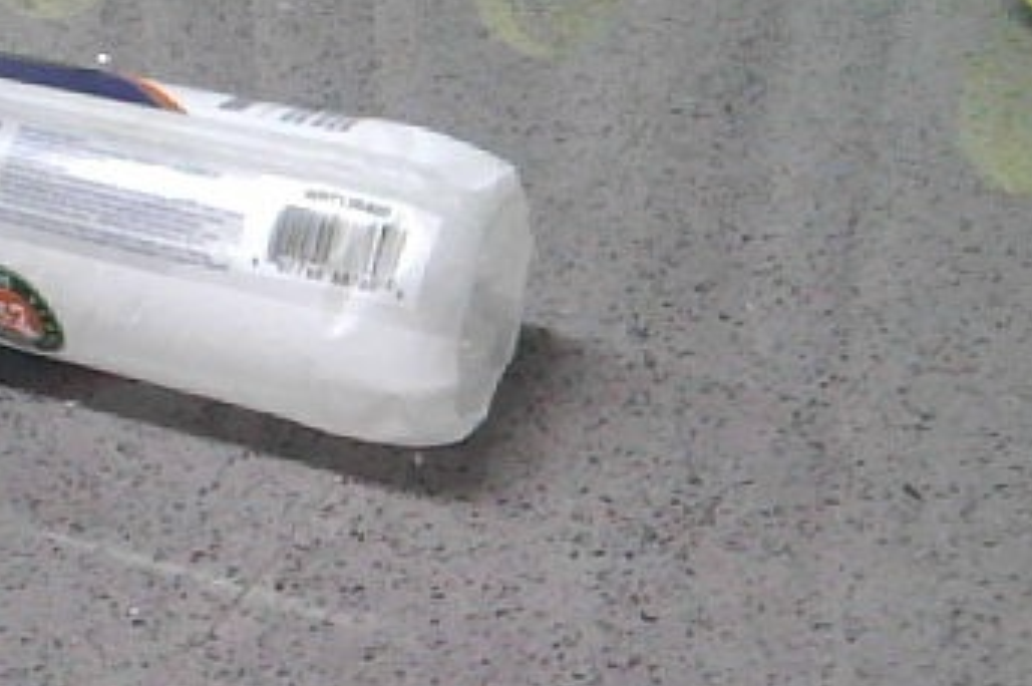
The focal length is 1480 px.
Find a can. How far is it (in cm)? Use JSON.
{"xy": [314, 266], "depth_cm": 33.0}
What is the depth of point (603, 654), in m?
0.322
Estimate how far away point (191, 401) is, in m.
0.390
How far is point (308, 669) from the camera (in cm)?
32.3
